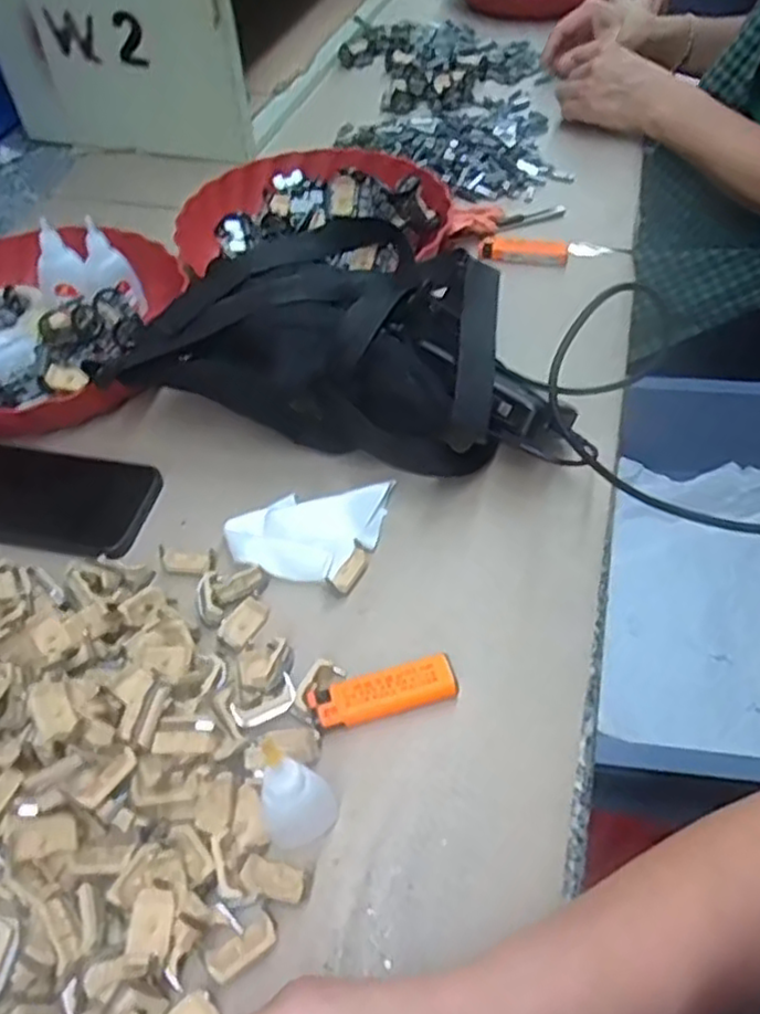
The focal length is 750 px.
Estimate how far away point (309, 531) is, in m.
0.47
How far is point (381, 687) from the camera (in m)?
0.41
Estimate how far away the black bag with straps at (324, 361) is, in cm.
54.4
